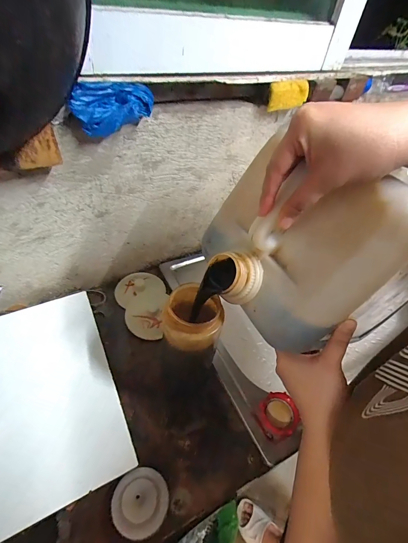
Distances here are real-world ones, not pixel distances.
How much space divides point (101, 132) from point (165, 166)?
118 mm

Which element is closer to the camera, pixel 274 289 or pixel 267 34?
pixel 274 289

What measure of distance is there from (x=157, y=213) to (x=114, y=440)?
1.185ft

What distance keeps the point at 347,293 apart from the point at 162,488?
0.313m

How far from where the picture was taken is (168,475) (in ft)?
1.190

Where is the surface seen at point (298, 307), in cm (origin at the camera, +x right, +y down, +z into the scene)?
(9.2, 3.5, 27.7)

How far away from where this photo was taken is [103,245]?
20.24 inches

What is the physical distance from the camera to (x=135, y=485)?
1.083 feet

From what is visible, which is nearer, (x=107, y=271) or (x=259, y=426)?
(x=259, y=426)

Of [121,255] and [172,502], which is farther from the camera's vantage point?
[121,255]

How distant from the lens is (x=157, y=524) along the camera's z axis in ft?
1.061

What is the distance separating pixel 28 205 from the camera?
0.407 meters

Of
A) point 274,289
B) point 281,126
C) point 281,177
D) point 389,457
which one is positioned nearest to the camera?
point 389,457

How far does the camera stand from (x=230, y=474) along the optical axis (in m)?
0.374

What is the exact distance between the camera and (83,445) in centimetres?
35.1

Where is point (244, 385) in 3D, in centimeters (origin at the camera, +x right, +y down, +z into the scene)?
(6.5, 18.2, 45.4)

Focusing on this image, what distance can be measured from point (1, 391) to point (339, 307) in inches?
17.01

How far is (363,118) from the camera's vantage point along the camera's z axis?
0.656 ft

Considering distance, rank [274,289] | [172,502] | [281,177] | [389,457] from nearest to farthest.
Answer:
[389,457] → [281,177] → [274,289] → [172,502]

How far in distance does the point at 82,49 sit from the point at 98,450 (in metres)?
0.453

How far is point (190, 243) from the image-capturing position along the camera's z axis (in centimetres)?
62.4

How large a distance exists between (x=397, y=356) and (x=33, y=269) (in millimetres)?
517

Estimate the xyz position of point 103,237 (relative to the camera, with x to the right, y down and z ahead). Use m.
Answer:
(-0.178, -0.059, 0.504)
